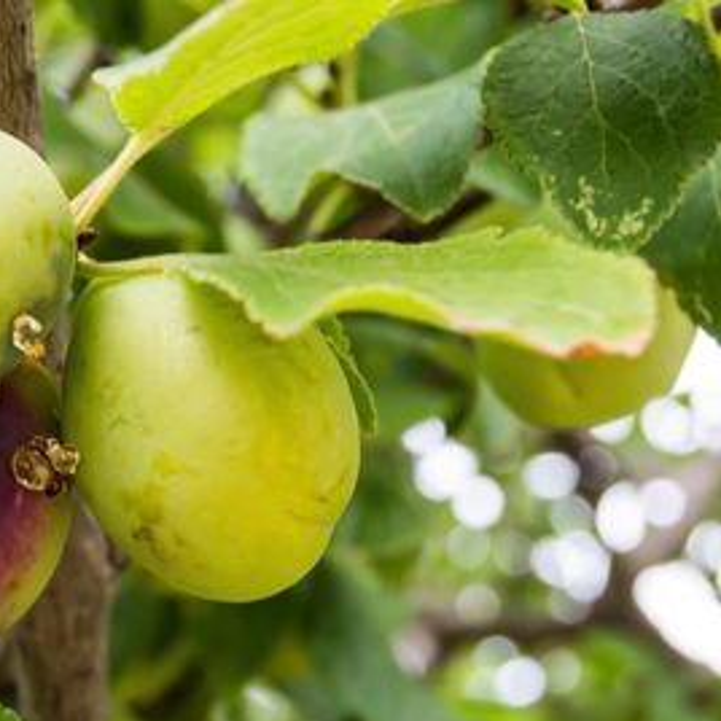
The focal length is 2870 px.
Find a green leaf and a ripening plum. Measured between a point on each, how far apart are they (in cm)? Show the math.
Green leaf: at (445, 289), depth ≈ 32.2 cm
Ripening plum: at (208, 437), depth ≈ 33.7 cm
Offset in the image plane ≈ 3.1 cm
Depth offset = 33.7 - 32.2 = 1.5 cm
Distance = sqrt(offset in the image plane^2 + depth offset^2) = sqrt(3.1^2 + 1.5^2) = 3.4 cm
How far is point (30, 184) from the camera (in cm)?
33.7
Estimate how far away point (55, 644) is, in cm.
42.9
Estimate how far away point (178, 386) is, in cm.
33.9
